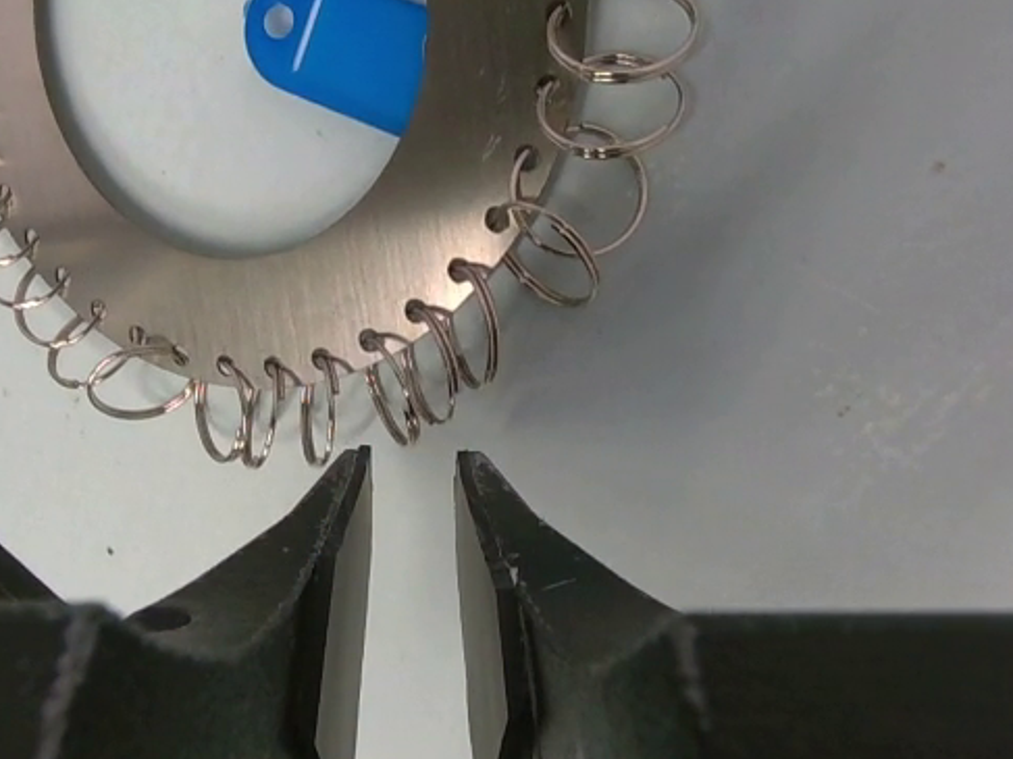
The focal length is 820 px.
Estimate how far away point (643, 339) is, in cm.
14.8
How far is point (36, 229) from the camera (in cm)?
18.7
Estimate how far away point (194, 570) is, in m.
0.201
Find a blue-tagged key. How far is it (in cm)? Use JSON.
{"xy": [338, 42], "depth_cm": 14.9}
